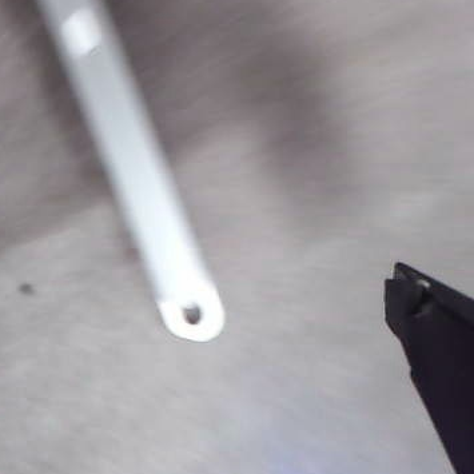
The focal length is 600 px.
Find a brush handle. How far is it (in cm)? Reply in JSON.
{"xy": [168, 255], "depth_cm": 24.2}
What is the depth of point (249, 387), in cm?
24.3
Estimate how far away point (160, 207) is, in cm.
24.2
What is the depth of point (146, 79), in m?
0.253
